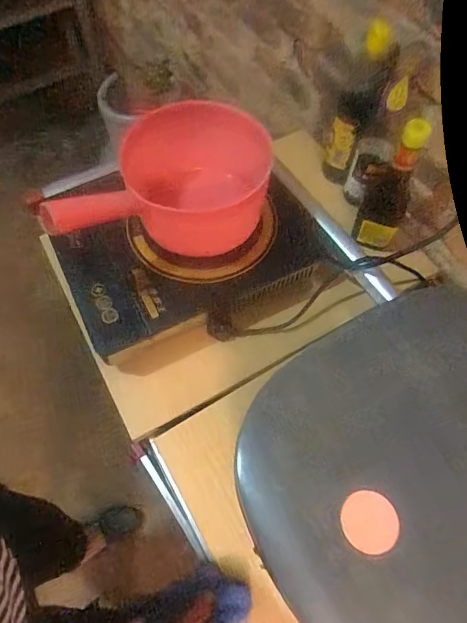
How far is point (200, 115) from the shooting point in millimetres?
589

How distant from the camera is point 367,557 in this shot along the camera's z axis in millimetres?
278

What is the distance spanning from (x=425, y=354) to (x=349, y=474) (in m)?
0.12

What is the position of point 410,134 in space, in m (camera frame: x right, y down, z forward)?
(0.219, -0.219, 0.522)

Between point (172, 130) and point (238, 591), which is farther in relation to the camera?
point (172, 130)

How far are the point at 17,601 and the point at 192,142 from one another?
21.94 inches

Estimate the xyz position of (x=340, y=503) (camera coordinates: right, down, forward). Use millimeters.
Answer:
(74, 133, 292)

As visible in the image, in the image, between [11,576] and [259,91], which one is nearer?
[11,576]

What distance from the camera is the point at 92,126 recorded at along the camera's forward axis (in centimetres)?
91.1

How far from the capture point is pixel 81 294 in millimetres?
572

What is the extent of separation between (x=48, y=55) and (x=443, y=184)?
3.648 ft

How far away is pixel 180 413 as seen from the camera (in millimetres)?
573

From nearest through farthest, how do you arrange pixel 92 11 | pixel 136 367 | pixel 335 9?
pixel 136 367
pixel 335 9
pixel 92 11

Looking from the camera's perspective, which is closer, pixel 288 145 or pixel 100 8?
pixel 288 145

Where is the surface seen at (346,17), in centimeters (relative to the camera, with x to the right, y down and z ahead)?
(17.6, -46.0, 66.3)

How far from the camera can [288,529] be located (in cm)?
28.5

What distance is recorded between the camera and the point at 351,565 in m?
0.28

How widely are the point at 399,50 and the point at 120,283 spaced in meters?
0.49

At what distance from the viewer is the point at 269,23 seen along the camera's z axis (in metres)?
0.82

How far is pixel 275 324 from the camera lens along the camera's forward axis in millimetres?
634

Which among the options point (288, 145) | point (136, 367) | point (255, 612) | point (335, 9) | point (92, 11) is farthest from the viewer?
point (92, 11)

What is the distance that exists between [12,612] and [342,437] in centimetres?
25.2

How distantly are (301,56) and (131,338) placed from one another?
63.7 cm
